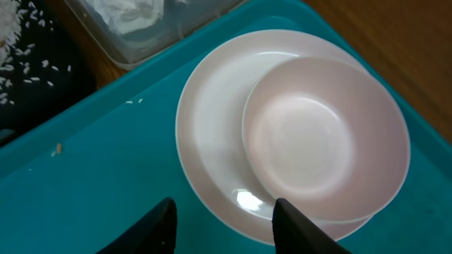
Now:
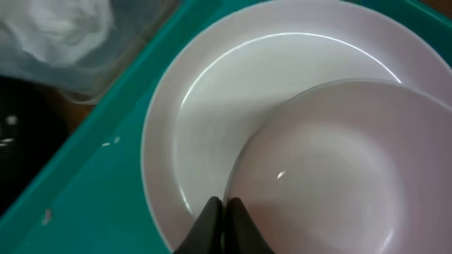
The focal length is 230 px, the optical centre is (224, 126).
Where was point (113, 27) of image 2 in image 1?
[160, 18]
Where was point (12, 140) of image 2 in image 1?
[40, 80]
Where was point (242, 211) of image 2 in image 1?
on the gripper
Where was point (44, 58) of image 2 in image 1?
[107, 22]
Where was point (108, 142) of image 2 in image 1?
[131, 101]
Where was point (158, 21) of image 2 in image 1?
[195, 25]
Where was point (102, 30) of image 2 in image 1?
[153, 18]
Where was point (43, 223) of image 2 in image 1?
[51, 154]
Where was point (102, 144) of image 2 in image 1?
[126, 101]
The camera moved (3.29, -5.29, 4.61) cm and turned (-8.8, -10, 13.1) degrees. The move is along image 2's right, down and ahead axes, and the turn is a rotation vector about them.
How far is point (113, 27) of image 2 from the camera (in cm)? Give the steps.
Match in image 1: (160, 18)
Lens distortion: small
Without the rotation = (160, 18) rotated by (8.8, 10, -13.1) degrees = (170, -8)
Parallax in x = 170 - 113 = 57 px
Pixels from centre = 170 - 224 = -54 px
Depth = (focal length · move right - pixels from centre · move ahead) / parallax = (230 · 3.29 - (-54) · 4.61) / 57 = (756.7 - (-248.94)) / 57 = 1005.64 / 57 = 17.6 cm
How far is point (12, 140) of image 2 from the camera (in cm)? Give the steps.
Match in image 1: (40, 80)
Lens distortion: small
Without the rotation = (40, 80) rotated by (8.8, 10, -13.1) degrees = (86, 85)
Parallax in x = 86 - 12 = 74 px
Pixels from centre = 86 - 224 = -138 px
Depth = (focal length · move right - pixels from centre · move ahead) / parallax = (230 · 3.29 - (-138) · 4.61) / 74 = (756.7 - (-636.18)) / 74 = 1392.88 / 74 = 18.8 cm
